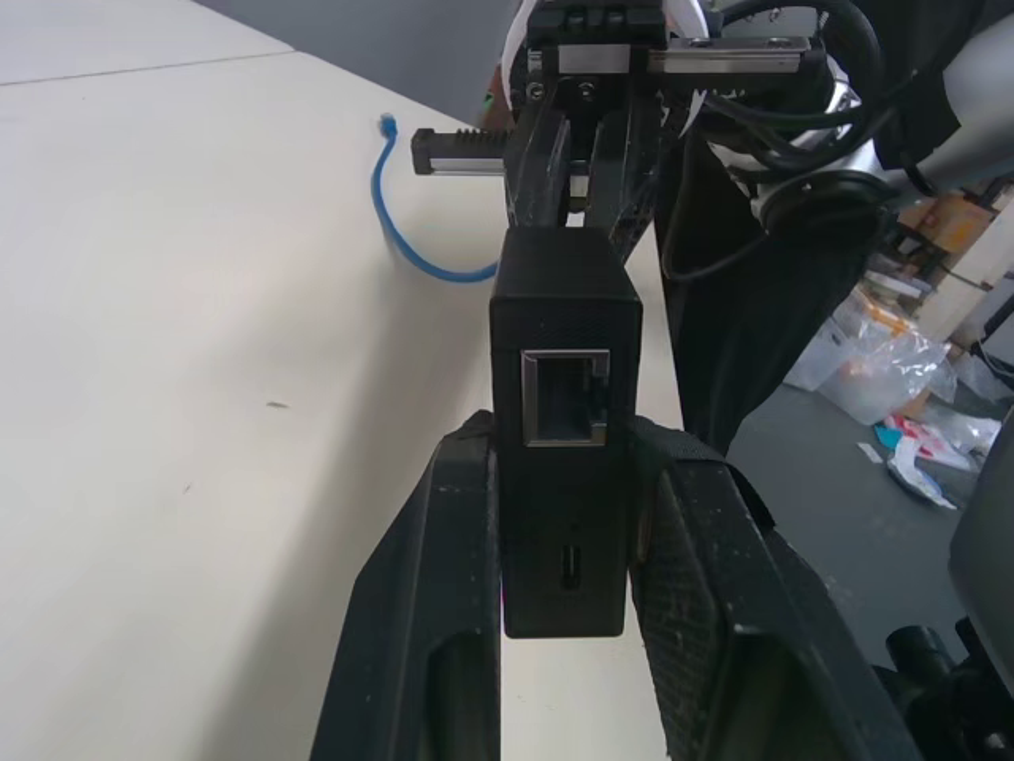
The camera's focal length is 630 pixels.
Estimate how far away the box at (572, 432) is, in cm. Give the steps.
True size ≈ 1.8 cm
Opposite edges: (496, 432), (629, 432)
Size in pixels = 629 - 496 = 133 px
Distance = focal length × true size / size in pixels = 630 × 1.8 / 133 = 8.5 cm
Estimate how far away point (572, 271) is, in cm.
9.6
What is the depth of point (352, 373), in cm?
23.9
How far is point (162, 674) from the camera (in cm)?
13.3
